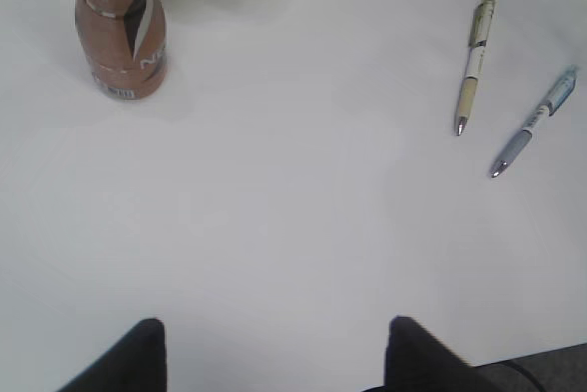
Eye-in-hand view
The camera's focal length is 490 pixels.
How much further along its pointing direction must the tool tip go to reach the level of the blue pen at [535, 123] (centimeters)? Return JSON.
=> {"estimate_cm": 36.2}
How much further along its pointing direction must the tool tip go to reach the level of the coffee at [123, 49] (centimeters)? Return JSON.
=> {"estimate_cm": 22.6}
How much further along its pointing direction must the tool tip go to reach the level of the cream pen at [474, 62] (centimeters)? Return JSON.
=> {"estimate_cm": 37.6}
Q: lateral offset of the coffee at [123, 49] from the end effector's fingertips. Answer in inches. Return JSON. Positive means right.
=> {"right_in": -3.7}
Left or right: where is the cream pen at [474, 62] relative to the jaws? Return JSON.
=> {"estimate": "right"}
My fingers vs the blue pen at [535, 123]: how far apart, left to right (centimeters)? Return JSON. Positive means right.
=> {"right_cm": 24.3}
